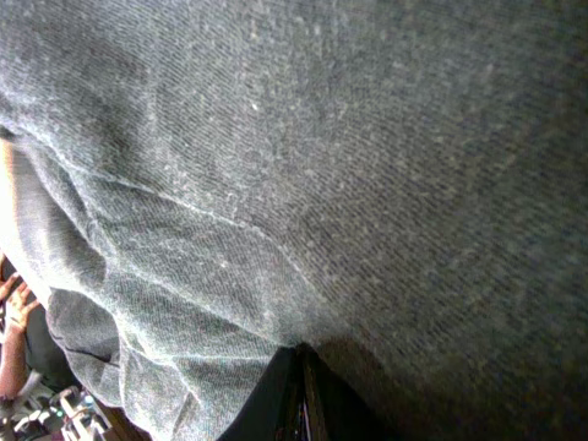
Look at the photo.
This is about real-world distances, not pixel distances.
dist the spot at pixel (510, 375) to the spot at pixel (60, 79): 13.1 centimeters.
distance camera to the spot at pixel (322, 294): 8.7 centimeters.
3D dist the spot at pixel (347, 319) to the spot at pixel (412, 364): 1.6 centimeters.
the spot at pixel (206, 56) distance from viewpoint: 9.0 centimeters.
